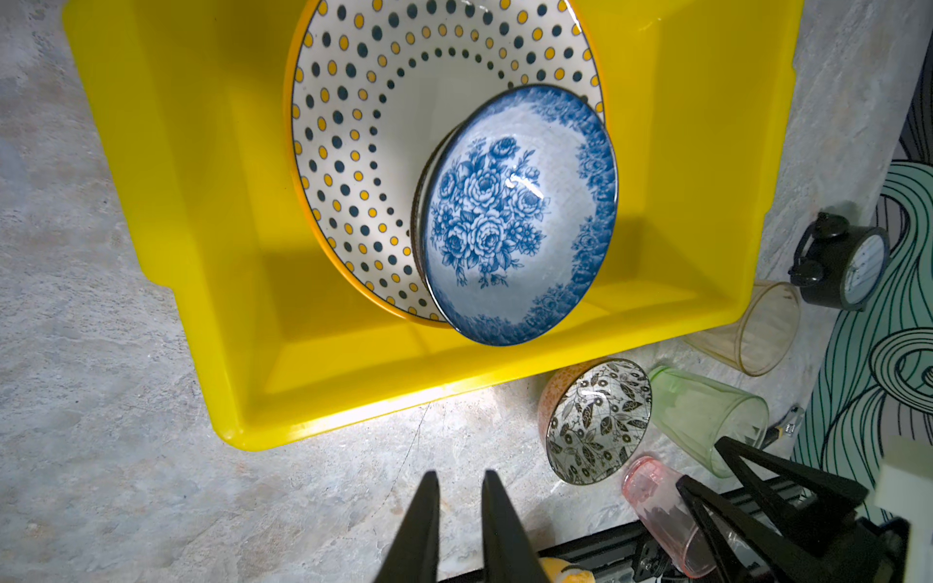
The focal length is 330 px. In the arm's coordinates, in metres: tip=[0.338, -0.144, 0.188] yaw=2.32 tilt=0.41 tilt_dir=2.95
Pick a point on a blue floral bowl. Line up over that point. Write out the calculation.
Blue floral bowl: pixel (513, 221)
Where the gripper would land: (382, 321)
Error right in the picture ≈ 0.075 m
Error up in the picture ≈ 0.069 m
Picture right, in the arm's axes = (cos(yaw), sin(yaw)) = (cos(2.32), sin(2.32)) = (-0.681, 0.732)
Picture up, in the arm's axes = (-sin(yaw), cos(yaw)) = (-0.732, -0.681)
Move = error right × picture right + error up × picture up = 0.075 × (-0.681, 0.732) + 0.069 × (-0.732, -0.681) = (-0.102, 0.008) m
Goal = tip + move = (0.338, -0.144) + (-0.102, 0.008) = (0.236, -0.136) m
Length of the move = √((-0.102)² + 0.008²) = 0.102 m
Lined up to begin with (within 0.02 m)? 0.102 ≥ 0.02, so no
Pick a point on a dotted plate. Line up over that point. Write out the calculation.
Dotted plate: pixel (396, 67)
Where the gripper would land: (382, 321)
Error right in the picture ≈ 0.012 m
Error up in the picture ≈ 0.150 m
Picture right, in the arm's axes = (cos(yaw), sin(yaw)) = (cos(2.32), sin(2.32)) = (-0.681, 0.732)
Picture up, in the arm's axes = (-sin(yaw), cos(yaw)) = (-0.732, -0.681)
Move = error right × picture right + error up × picture up = 0.012 × (-0.681, 0.732) + 0.150 × (-0.732, -0.681) = (-0.118, -0.093) m
Goal = tip + move = (0.338, -0.144) + (-0.118, -0.093) = (0.220, -0.237) m
Length of the move = √((-0.118)² + (-0.093)²) = 0.150 m
Lined up to begin with (within 0.02 m)? 0.150 ≥ 0.02, so no
